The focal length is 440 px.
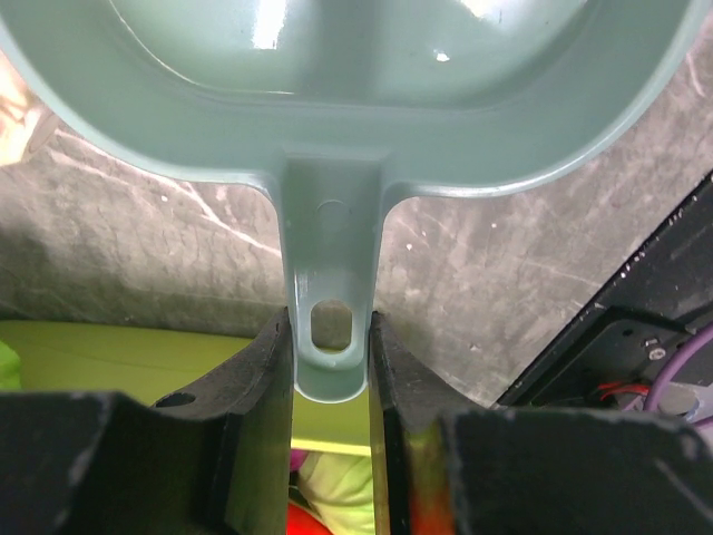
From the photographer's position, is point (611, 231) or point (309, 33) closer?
point (309, 33)

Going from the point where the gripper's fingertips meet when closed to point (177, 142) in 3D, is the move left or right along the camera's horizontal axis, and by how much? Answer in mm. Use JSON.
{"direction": "left", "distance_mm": 34}

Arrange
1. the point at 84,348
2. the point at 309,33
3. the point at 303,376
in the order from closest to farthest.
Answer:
the point at 309,33
the point at 303,376
the point at 84,348

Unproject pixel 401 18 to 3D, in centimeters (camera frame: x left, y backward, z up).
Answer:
(-1.2, -10.9, 6.3)

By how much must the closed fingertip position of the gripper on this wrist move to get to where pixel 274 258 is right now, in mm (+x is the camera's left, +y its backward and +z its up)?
(38, -90, 24)

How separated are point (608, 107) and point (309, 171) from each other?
0.07 metres

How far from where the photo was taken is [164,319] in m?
0.27

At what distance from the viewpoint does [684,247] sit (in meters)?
0.23

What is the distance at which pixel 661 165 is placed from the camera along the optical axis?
19.9 cm

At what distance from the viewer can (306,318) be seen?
130 millimetres

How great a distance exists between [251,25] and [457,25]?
5.2cm

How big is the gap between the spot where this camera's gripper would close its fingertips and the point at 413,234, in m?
0.09

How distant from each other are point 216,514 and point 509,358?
0.875ft

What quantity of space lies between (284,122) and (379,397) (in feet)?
0.23

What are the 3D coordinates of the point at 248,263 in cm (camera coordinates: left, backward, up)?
(5.9, -24.1, 0.4)

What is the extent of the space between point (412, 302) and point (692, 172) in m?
0.15

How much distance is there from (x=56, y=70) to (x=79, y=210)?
15.3cm

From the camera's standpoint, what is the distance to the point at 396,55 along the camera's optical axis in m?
0.11

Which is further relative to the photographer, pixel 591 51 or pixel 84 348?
pixel 84 348

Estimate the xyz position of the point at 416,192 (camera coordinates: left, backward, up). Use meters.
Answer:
(-0.014, -0.098, 0.018)

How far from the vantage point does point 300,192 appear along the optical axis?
0.340 ft

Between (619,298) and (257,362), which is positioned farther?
(619,298)

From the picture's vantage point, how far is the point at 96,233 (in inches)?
9.01

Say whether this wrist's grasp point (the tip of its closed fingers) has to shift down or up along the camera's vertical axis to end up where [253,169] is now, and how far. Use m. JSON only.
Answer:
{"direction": "up", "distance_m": 0.040}

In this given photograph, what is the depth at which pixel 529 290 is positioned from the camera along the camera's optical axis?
0.832 feet

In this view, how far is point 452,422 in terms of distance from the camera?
0.121ft

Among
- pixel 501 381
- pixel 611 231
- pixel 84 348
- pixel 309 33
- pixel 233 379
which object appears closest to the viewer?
pixel 233 379
